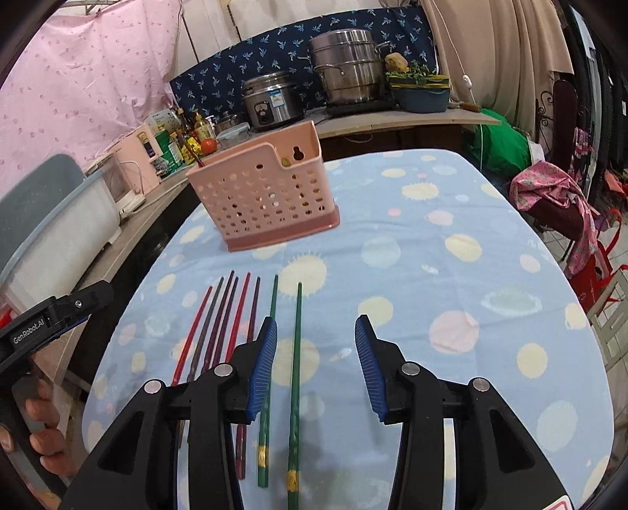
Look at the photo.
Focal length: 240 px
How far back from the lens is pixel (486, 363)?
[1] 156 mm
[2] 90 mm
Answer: 1
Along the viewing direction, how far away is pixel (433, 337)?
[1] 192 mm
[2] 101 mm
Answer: 1
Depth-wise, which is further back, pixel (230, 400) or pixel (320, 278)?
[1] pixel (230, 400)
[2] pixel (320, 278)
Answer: 2
